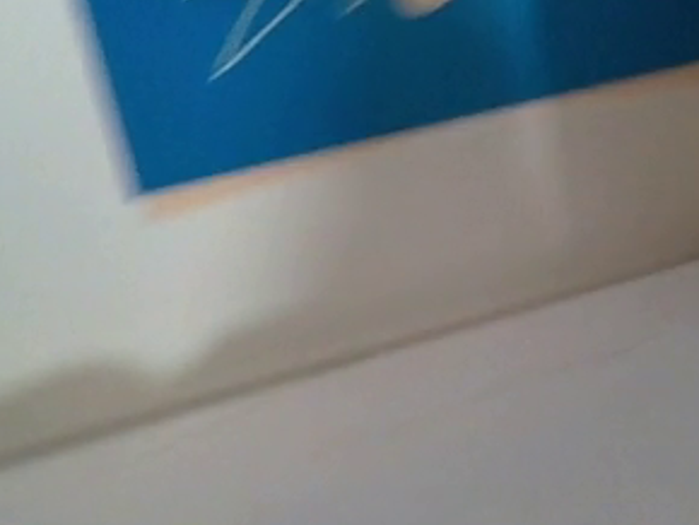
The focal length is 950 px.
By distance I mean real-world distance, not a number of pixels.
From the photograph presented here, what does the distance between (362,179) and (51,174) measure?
0.576ft

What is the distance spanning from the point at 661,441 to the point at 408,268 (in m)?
0.199

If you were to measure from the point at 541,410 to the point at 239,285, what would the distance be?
0.644 ft

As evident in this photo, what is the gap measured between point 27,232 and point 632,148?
0.376m

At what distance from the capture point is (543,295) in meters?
0.648

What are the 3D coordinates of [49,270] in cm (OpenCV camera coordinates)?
(-16.9, 0.4, 55.6)

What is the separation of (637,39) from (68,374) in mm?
405

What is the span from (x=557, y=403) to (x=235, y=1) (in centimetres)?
28.4

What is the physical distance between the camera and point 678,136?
61.7cm

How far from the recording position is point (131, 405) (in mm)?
606

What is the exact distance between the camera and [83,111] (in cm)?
52.1

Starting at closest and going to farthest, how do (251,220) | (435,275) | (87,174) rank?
1. (87,174)
2. (251,220)
3. (435,275)

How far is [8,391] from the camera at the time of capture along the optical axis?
0.583m

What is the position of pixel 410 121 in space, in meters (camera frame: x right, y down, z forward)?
(0.038, -0.085, 0.568)

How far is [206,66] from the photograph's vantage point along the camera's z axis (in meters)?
0.525

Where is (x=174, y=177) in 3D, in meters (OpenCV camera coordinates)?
(-0.098, -0.049, 0.550)

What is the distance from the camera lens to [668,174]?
630 millimetres

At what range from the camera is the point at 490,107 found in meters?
0.576

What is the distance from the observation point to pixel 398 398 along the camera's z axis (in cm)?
55.9

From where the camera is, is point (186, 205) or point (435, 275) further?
point (435, 275)

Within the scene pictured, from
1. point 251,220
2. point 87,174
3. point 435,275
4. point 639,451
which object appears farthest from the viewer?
point 435,275

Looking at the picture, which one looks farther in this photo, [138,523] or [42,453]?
[42,453]

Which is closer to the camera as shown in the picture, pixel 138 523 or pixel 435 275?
pixel 138 523
